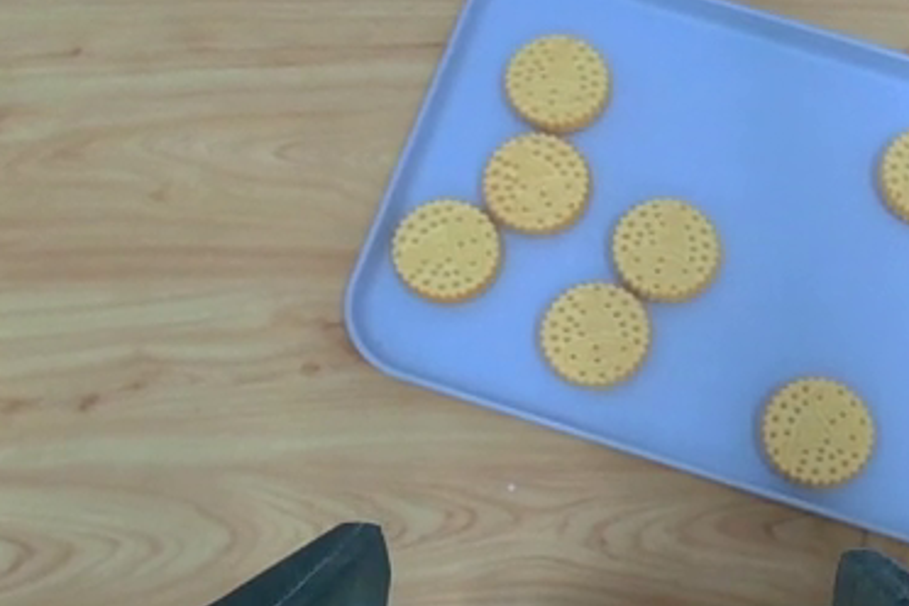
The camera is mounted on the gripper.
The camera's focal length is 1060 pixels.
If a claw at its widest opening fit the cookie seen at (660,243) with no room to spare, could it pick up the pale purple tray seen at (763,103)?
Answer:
no
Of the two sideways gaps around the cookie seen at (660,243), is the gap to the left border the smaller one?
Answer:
no
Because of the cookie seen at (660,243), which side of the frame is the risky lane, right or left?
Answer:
right
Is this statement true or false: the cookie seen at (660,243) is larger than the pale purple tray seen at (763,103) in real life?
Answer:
false
